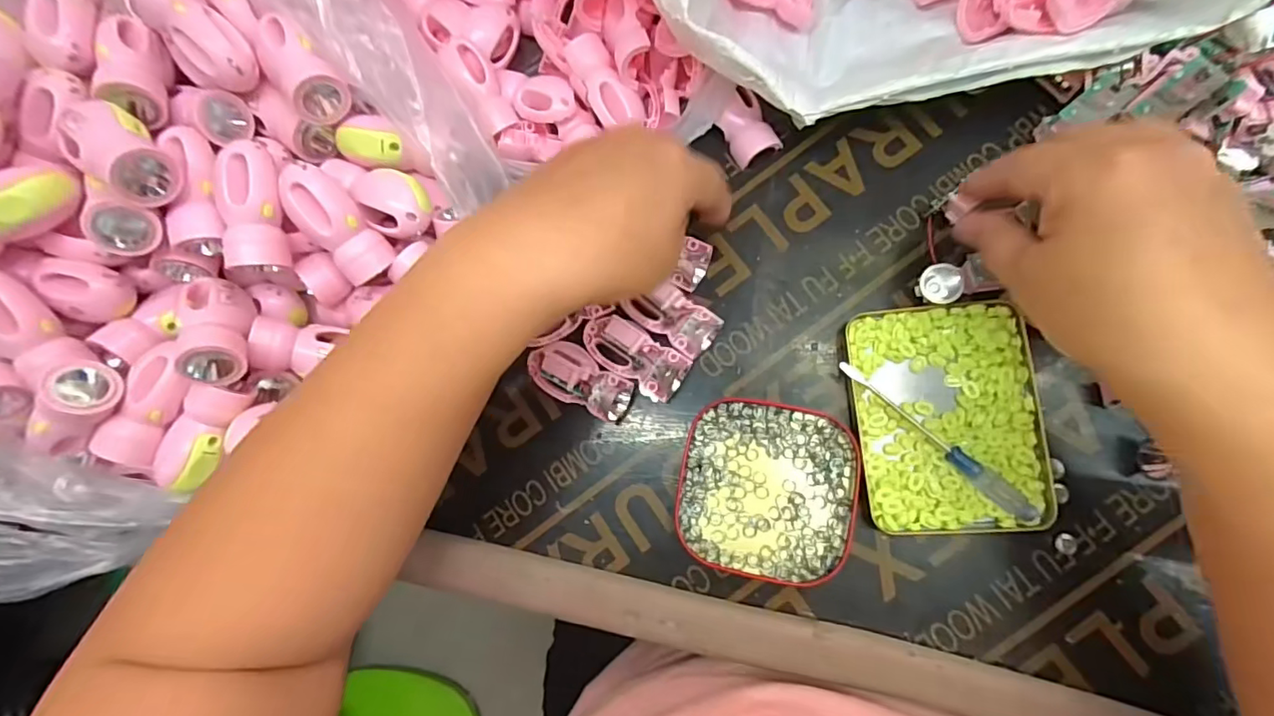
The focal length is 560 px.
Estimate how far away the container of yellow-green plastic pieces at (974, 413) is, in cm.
31.7
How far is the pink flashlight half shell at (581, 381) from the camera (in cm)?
34.3
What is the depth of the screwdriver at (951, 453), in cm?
31.3
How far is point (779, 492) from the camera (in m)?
0.321
